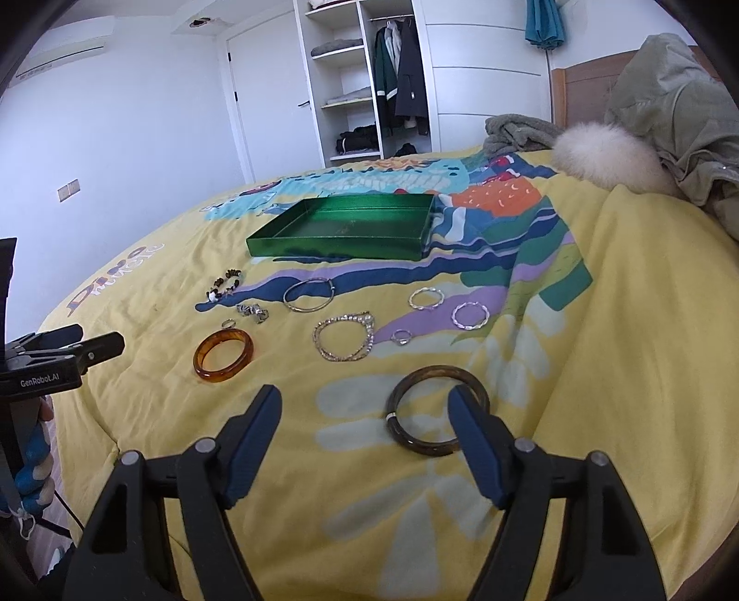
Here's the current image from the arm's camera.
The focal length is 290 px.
Tell me: the spot at (x=484, y=523) or the spot at (x=505, y=305), which is nearer the camera?
spot at (x=484, y=523)

Between the spot at (x=330, y=79) and the spot at (x=329, y=352), what's closest to the camera?
spot at (x=329, y=352)

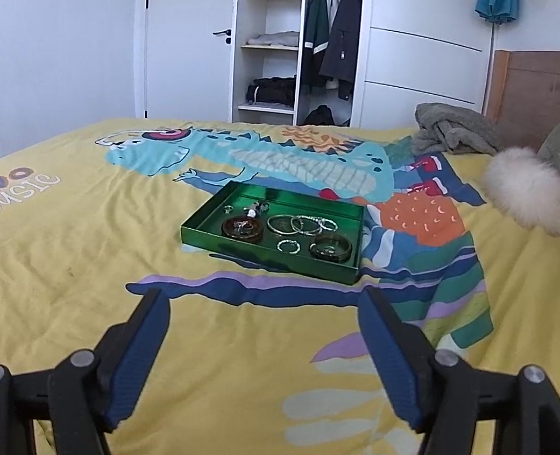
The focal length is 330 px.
Tell me: the spot at (x=476, y=47) or the spot at (x=180, y=95), which is nearer the camera?
spot at (x=476, y=47)

Between the spot at (x=362, y=3) and the spot at (x=146, y=74), what's closest to the camera?
spot at (x=362, y=3)

